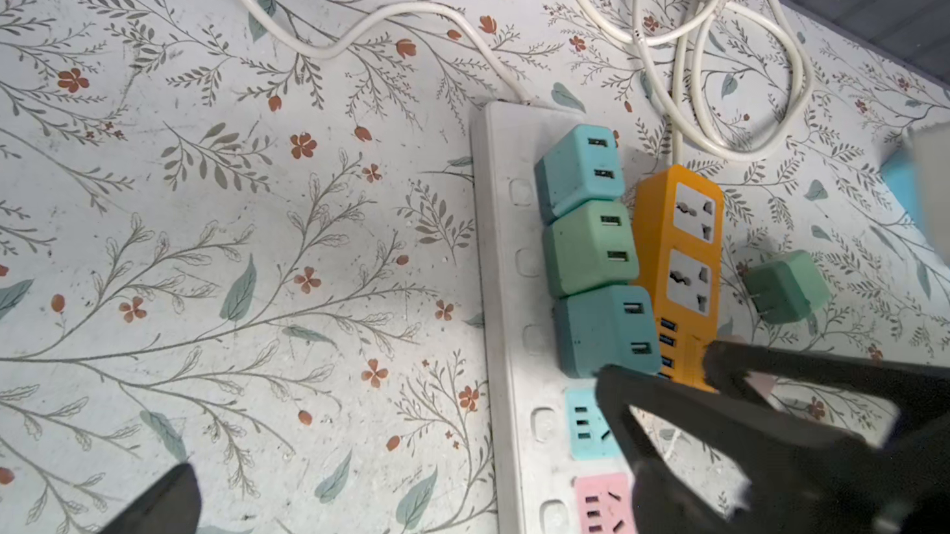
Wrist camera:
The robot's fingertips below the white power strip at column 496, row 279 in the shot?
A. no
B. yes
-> B
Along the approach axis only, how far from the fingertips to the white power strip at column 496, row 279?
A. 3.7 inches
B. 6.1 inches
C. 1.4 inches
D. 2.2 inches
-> B
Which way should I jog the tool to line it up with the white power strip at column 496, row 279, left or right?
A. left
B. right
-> B
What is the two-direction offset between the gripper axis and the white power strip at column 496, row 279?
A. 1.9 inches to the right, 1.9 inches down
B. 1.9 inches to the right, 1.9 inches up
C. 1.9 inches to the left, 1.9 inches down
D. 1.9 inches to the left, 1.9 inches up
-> A
